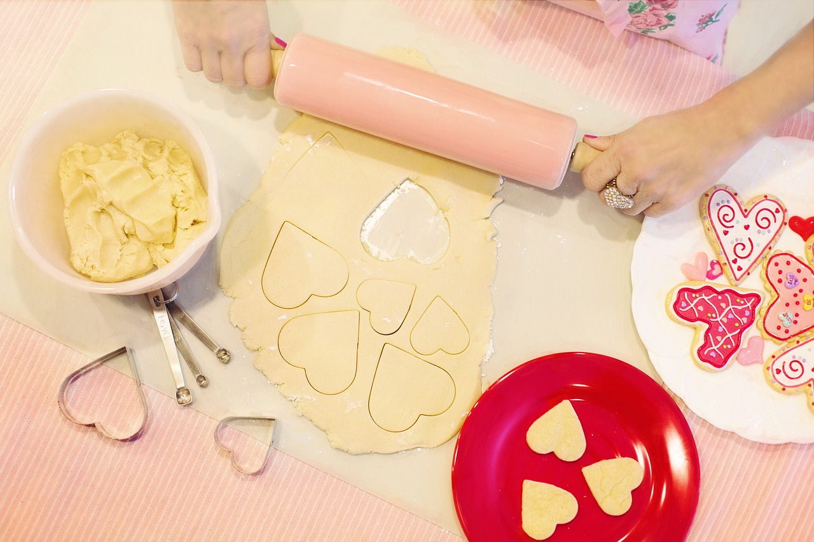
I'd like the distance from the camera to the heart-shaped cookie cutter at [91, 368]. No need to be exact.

around 69 cm

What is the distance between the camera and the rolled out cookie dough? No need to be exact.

around 69 cm

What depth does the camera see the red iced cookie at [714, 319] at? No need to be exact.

around 69 cm

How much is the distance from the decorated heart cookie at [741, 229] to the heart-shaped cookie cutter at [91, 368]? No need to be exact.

around 56 cm

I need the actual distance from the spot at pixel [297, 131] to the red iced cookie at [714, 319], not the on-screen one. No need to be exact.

around 39 cm

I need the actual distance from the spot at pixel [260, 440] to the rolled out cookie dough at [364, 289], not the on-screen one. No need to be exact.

around 15 cm

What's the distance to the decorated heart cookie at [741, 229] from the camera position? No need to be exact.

around 70 cm

